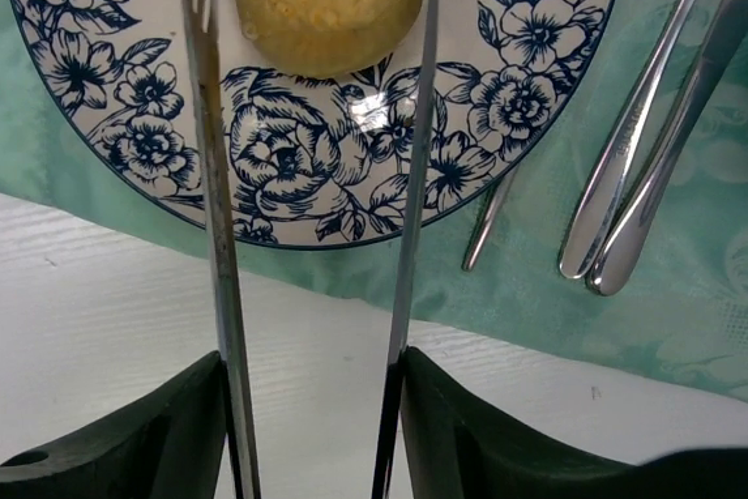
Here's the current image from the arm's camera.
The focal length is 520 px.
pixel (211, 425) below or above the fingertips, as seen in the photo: below
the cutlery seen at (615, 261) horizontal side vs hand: right
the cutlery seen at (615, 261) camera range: 21.5 cm
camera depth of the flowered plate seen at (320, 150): 20.3 cm
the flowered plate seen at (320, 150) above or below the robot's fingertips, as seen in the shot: above
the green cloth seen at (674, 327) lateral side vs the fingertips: right
